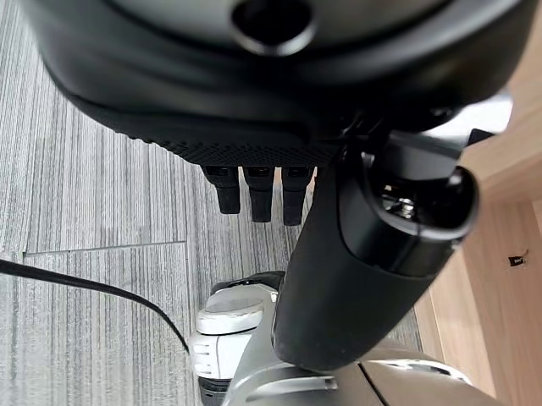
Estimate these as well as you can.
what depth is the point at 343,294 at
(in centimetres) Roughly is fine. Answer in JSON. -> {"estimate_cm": 7}
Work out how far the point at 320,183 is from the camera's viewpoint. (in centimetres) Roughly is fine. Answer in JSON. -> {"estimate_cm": 7}
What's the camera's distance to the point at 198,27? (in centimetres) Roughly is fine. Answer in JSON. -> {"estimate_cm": 4}
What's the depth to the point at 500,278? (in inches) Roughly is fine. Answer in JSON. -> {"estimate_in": 11}
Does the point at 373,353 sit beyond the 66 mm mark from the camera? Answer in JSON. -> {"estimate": true}
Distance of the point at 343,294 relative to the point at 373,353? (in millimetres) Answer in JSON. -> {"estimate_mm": 73}
